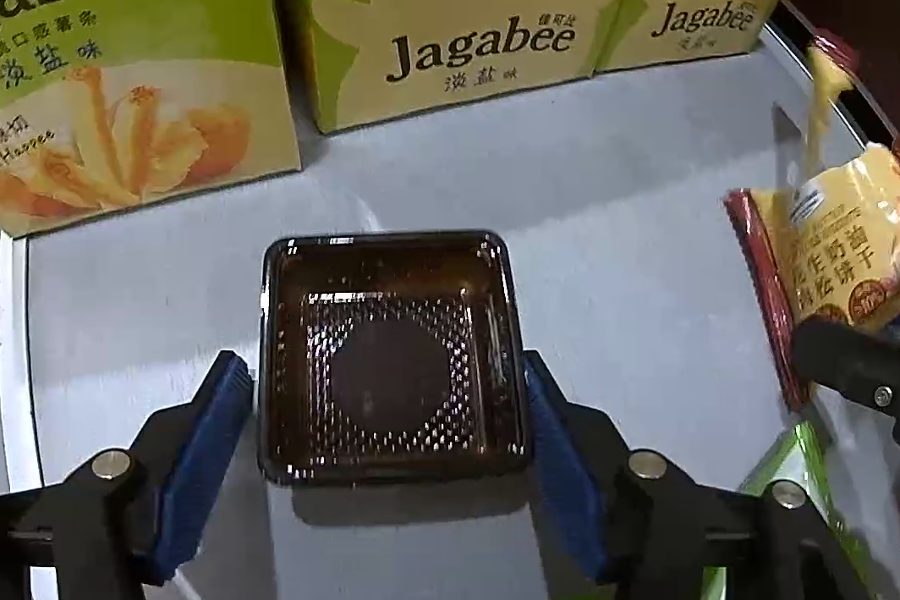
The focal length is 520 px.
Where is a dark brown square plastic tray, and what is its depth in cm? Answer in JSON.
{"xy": [392, 342], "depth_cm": 10.8}
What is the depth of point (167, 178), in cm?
13.9
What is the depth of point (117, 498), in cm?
6.5
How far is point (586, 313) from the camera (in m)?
0.133
